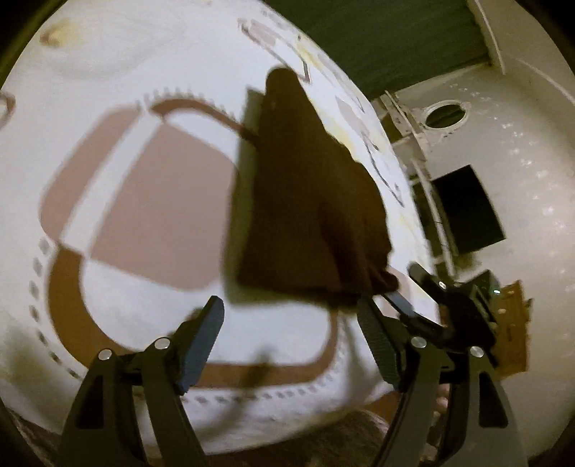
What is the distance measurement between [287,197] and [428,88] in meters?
3.468

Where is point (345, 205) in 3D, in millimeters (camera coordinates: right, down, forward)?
(48, -31, 183)

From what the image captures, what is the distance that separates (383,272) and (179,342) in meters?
0.223

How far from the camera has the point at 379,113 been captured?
2.236 metres

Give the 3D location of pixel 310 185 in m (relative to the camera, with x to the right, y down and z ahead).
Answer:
(0.016, -0.043, 0.164)

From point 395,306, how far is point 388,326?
0.588 ft

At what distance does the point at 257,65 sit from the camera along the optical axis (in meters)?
0.268

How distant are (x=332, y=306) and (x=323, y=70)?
0.811 metres

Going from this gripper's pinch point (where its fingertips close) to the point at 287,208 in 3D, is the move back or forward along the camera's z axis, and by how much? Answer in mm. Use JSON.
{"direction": "forward", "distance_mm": 23}

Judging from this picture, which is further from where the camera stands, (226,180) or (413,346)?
(226,180)

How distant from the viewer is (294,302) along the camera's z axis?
0.564ft

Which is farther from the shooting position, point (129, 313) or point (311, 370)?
point (311, 370)

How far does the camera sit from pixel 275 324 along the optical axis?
0.494ft

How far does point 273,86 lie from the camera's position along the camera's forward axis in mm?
198

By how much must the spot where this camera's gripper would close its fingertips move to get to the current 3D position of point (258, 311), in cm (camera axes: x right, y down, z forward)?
(-2.1, 1.3, 1.4)

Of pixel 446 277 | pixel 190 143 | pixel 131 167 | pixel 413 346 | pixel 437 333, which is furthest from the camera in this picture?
pixel 446 277

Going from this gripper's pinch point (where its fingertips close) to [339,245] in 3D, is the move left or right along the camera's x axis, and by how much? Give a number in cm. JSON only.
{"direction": "right", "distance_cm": 4.1}

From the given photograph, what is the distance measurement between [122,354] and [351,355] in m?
0.213

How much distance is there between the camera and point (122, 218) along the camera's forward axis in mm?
94

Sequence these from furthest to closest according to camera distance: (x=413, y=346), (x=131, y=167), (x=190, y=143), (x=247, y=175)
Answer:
(x=247, y=175), (x=190, y=143), (x=131, y=167), (x=413, y=346)

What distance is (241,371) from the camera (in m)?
0.117

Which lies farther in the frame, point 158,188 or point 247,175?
point 247,175

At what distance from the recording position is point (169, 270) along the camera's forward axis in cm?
10.8

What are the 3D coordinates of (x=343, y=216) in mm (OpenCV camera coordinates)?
(43, -20, 176)

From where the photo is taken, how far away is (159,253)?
10.6 cm

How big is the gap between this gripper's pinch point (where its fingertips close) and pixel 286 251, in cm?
3.3

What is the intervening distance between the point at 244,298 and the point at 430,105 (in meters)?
3.288
